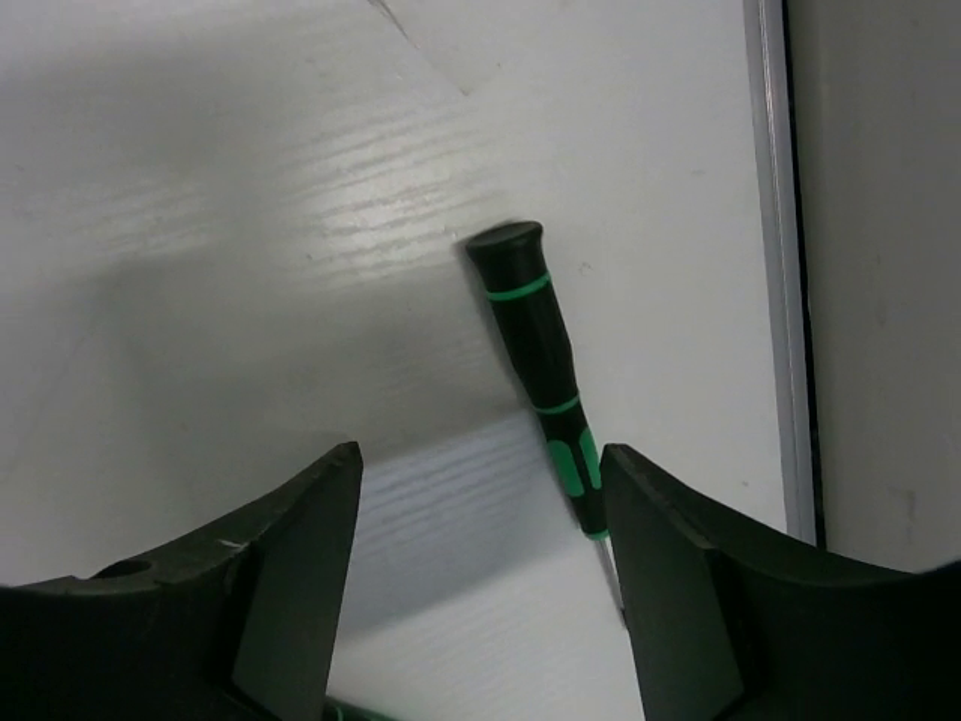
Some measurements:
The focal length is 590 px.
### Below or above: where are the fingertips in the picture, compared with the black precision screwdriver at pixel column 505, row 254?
Below.

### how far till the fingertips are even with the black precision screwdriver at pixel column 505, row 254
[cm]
3.3 cm.

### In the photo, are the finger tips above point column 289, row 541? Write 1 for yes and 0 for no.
1.

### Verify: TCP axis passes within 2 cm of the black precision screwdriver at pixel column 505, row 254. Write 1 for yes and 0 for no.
0

